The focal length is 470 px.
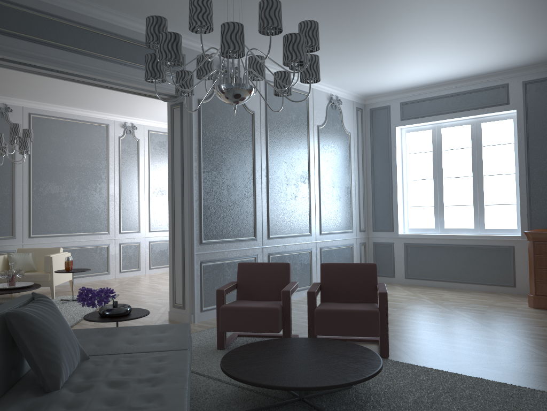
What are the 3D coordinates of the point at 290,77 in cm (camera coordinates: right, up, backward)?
(11, 75, -300)

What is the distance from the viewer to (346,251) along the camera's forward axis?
21.9 ft

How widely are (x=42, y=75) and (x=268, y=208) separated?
266cm

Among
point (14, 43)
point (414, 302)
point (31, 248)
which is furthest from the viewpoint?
point (31, 248)

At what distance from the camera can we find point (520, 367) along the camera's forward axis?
10.2 ft

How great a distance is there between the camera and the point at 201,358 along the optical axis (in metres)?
3.37

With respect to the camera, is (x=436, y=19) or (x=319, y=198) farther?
(x=319, y=198)

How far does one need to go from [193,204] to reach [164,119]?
429 cm

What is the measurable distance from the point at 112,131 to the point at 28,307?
6.51 metres

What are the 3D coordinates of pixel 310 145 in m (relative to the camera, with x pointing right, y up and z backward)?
(0.47, 0.67, -6.09)

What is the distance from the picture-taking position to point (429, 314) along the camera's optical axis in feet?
15.5

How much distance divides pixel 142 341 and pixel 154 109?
224 inches

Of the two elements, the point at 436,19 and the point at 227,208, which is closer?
the point at 436,19

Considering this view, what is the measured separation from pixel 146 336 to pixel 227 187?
2499 mm

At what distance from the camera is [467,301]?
211 inches

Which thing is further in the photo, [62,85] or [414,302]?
[62,85]

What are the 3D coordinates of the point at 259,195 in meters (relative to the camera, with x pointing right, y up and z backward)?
(-0.15, 0.02, -5.33)

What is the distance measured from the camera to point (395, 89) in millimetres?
6640

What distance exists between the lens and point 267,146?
5445mm

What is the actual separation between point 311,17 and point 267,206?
2.14 metres

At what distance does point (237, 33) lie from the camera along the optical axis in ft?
7.25

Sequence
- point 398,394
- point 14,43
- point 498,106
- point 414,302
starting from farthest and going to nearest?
1. point 498,106
2. point 414,302
3. point 14,43
4. point 398,394

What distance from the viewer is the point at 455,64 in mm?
5569
